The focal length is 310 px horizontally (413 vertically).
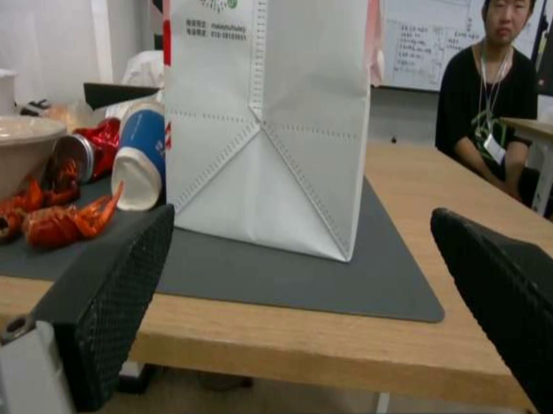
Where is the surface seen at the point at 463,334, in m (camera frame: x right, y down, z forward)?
(0.128, 0.065, 0.212)

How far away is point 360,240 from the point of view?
32.1cm

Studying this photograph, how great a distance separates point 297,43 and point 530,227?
1.052 ft

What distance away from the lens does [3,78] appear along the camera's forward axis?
55.7 centimetres

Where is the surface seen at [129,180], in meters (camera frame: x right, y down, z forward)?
(-0.165, -0.022, 0.346)

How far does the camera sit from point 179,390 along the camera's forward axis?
43.47 inches

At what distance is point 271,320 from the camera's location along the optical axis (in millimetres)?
219

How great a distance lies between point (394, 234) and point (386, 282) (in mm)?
85

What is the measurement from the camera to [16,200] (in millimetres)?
295

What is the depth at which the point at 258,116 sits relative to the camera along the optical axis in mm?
288

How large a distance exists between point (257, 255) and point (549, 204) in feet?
4.26

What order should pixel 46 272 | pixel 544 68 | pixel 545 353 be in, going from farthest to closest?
pixel 544 68, pixel 46 272, pixel 545 353

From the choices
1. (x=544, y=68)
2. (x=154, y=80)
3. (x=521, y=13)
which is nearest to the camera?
(x=154, y=80)

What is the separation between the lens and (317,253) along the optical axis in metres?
0.30

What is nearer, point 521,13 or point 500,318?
point 500,318

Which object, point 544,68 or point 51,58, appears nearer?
point 51,58

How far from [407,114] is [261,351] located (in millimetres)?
2959

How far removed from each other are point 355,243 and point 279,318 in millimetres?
126

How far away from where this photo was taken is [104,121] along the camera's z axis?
505 millimetres

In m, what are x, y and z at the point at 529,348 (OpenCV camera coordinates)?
(0.064, 0.027, 0.079)

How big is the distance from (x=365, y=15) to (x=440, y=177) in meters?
0.37

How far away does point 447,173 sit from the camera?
560mm
